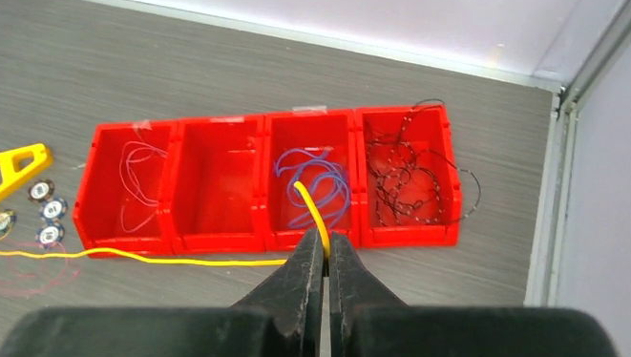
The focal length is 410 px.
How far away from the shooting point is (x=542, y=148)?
59.3 centimetres

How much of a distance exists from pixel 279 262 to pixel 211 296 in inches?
3.87

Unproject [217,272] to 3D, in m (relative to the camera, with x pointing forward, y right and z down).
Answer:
(0.558, -0.132, 0.127)

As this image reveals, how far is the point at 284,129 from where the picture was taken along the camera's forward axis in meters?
0.58

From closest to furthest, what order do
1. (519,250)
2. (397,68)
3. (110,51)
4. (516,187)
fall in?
(519,250)
(516,187)
(397,68)
(110,51)

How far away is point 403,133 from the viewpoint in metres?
0.57

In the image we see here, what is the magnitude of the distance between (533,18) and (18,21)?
3.051 feet

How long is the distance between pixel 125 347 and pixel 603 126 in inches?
24.51

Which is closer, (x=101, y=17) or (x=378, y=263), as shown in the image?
(x=378, y=263)

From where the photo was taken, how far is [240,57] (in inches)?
28.82

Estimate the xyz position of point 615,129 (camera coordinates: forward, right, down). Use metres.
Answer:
(0.480, 0.362, -0.059)

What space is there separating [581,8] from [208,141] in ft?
1.78

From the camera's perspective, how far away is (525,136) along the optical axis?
60.4 centimetres

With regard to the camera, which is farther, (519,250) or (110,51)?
(110,51)

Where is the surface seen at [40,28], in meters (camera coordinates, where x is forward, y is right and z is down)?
(0.823, -0.527, -0.288)

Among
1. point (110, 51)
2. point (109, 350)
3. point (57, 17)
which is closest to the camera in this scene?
point (109, 350)

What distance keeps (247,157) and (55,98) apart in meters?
0.38

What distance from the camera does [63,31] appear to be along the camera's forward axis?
2.665 feet

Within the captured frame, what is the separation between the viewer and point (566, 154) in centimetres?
59.0

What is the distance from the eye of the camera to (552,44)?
1.964 ft

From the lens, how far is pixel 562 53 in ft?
1.99

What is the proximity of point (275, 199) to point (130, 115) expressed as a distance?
0.32 meters

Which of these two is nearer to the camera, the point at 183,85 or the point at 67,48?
the point at 183,85
